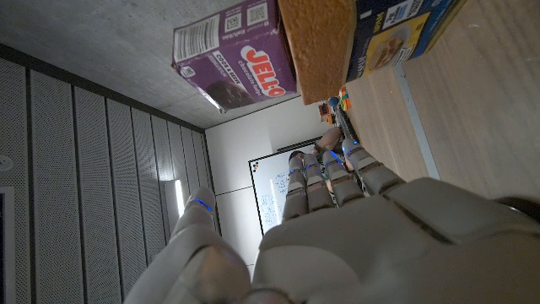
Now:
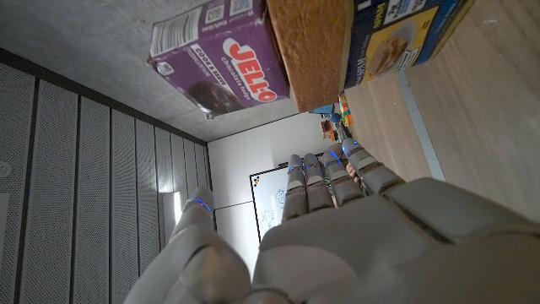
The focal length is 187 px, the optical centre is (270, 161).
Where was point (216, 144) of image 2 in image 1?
[214, 131]
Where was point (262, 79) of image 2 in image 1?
[273, 78]
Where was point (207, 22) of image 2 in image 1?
[226, 30]
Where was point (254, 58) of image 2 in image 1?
[267, 61]
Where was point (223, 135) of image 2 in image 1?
[220, 121]
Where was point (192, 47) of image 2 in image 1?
[213, 53]
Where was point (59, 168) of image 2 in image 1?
[60, 160]
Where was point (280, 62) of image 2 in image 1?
[291, 64]
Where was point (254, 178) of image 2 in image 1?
[253, 164]
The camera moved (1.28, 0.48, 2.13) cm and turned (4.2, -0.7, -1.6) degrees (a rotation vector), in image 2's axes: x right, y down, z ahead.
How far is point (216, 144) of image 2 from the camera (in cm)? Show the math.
Same point in image 1: (214, 131)
Lens distortion: small
With the camera's turn undone = (214, 131) rotated by (-4.2, 0.7, 1.6) degrees = (218, 144)
Disparity in x = 218 − 216 = 2 px, too small to triangulate
Estimated depth ≈ 281.5 cm
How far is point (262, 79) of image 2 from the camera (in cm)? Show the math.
Same point in image 1: (273, 78)
Lens distortion: small, but non-square pixels can throw off triangulation
Estimated depth ≈ 14.7 cm
